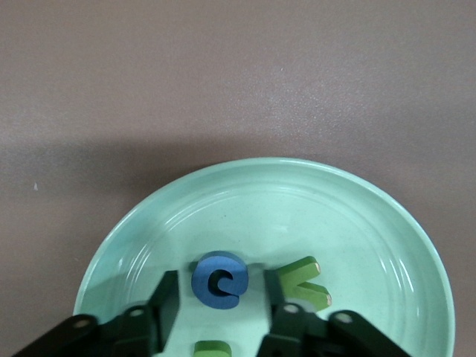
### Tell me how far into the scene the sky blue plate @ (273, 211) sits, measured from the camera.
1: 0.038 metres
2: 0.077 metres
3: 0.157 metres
3

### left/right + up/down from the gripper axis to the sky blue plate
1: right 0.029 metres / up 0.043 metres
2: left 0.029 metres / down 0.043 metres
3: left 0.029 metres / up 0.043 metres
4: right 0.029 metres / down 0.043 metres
1

